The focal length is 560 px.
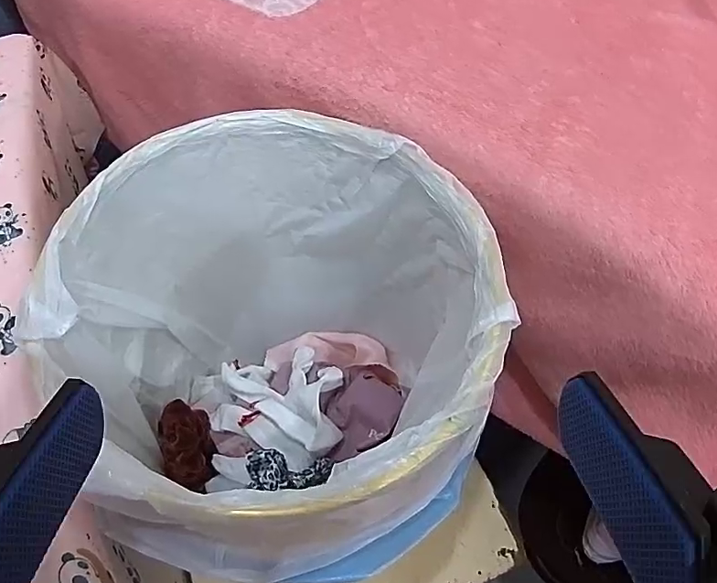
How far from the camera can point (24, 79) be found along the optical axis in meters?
0.397

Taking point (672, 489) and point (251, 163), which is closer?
point (672, 489)

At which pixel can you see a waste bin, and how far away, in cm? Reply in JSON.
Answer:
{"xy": [476, 256], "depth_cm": 28.5}

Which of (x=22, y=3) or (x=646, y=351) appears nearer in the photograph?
(x=646, y=351)

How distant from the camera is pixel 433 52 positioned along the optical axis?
1.138 ft

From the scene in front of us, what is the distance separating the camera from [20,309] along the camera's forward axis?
24.4 centimetres

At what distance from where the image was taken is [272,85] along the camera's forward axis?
0.352 meters

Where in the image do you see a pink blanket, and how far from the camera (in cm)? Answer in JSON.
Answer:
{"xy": [558, 73], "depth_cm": 33.8}

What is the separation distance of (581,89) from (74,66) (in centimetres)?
52.9

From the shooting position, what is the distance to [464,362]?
0.856ft

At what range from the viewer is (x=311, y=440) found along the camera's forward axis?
0.386m

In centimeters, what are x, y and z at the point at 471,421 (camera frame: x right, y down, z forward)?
(4.7, 5.4, 22.9)

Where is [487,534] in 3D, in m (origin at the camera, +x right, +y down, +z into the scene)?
(0.107, 0.202, 0.432)

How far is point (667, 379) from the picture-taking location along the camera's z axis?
0.277m

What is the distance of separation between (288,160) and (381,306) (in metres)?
0.130

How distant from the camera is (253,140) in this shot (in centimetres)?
34.2

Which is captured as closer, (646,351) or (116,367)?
(646,351)

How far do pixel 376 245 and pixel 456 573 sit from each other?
27.0 cm

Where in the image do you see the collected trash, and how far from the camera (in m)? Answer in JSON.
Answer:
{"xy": [293, 412], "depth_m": 0.396}

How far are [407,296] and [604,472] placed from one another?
0.961ft
